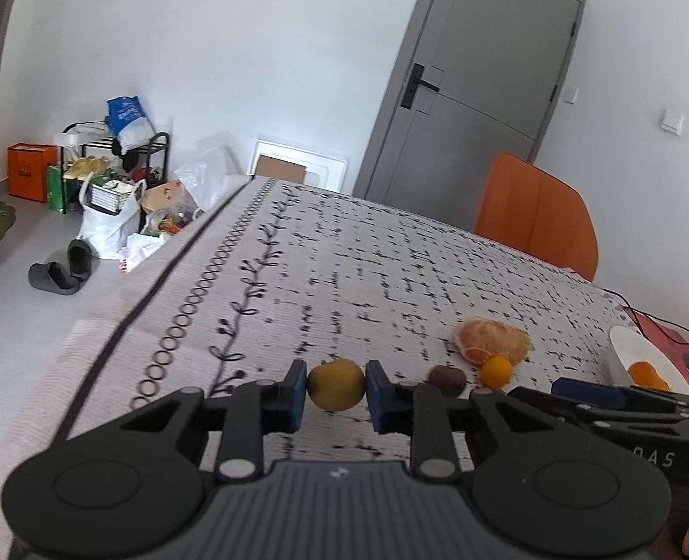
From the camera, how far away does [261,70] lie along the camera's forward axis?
1384mm

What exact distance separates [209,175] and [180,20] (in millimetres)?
883

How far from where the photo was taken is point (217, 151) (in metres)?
1.437

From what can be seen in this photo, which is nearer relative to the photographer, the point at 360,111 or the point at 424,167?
the point at 360,111

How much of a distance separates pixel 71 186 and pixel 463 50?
2191 mm

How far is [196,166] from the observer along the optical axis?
1.413 m

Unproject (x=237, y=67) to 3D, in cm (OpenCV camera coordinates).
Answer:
(-51.2, -102.9, 136.5)

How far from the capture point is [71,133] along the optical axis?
1.203 meters

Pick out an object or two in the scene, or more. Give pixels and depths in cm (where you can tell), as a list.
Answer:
- small orange (496, 372): 22.0 cm
- white plate (634, 353)
- dark reddish-brown fruit (447, 379): 19.9 cm
- peeled citrus (492, 340): 23.6 cm
- patterned tablecloth (341, 278): 28.9 cm
- yellow-brown pear-like fruit (335, 384): 13.1 cm

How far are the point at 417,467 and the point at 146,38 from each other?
202.0cm

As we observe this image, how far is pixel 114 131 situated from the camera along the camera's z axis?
124.4cm

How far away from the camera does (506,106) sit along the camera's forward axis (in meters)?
1.458

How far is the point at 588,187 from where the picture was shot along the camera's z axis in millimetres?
1170

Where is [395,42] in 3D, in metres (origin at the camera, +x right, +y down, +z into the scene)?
(0.243, -1.118, 1.320)

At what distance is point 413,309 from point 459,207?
1.629 m

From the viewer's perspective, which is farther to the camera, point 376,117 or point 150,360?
point 376,117

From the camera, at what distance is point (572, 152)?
128.5 centimetres

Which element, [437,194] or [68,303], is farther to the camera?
[437,194]
